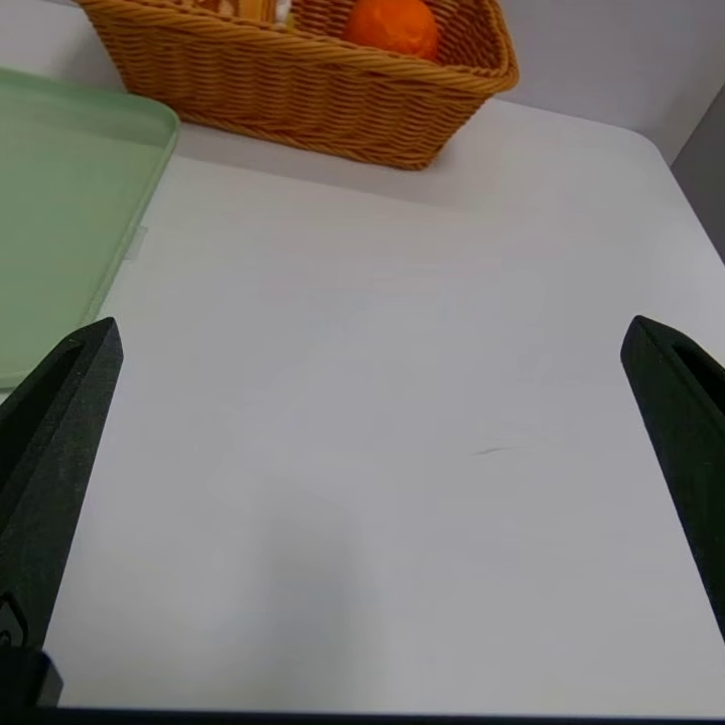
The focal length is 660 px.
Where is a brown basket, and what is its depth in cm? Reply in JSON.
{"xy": [301, 89], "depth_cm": 42.4}
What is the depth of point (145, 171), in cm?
41.3
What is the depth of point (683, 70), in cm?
57.0
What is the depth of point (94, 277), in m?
0.34
